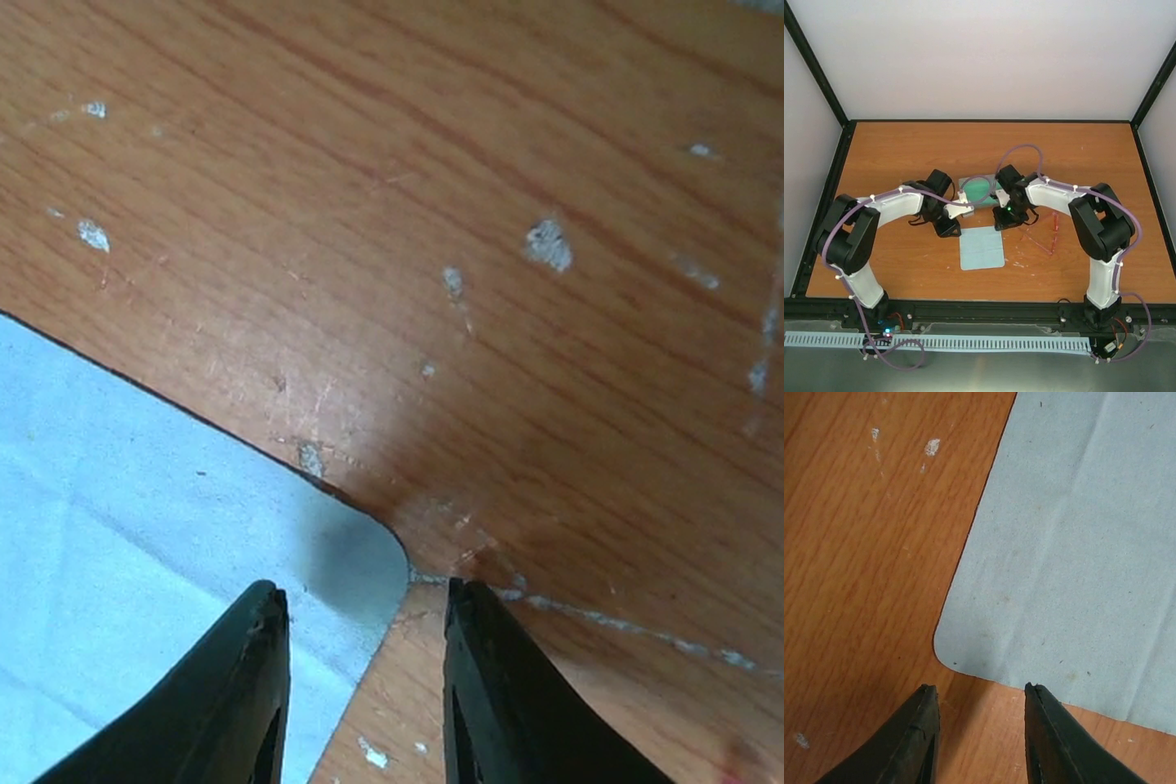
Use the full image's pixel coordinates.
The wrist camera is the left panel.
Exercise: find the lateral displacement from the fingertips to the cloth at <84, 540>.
54mm left
